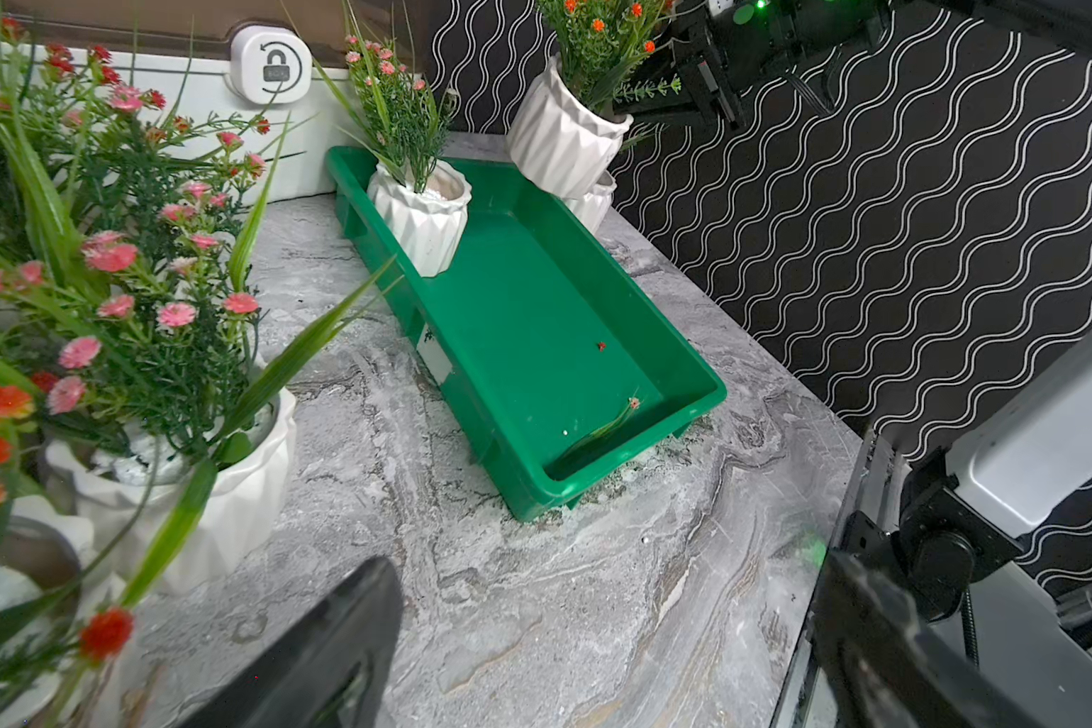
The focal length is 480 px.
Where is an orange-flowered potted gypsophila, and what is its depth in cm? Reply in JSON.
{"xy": [604, 6], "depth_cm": 35.6}
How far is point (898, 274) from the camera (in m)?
0.627
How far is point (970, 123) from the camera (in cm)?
54.4
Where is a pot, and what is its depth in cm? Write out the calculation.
Location: (561, 142)
Edges: (528, 177), (584, 107)
Apparent span = sqrt((584 - 528)^2 + (177 - 107)^2) = 90 px
Actual span ≈ 7.4 cm
Depth = focal length * actual span / apparent span = 480 * 7.4 / 90 = 39.5 cm
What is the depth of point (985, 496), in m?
0.355
